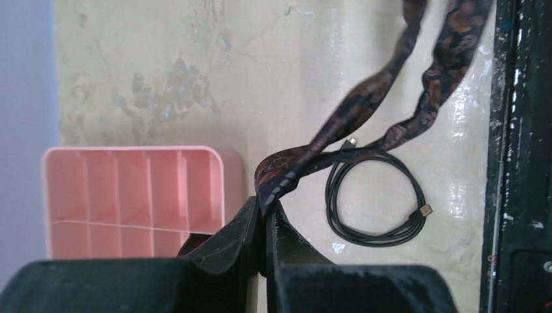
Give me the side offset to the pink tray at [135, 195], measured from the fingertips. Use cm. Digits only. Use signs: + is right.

-22.3

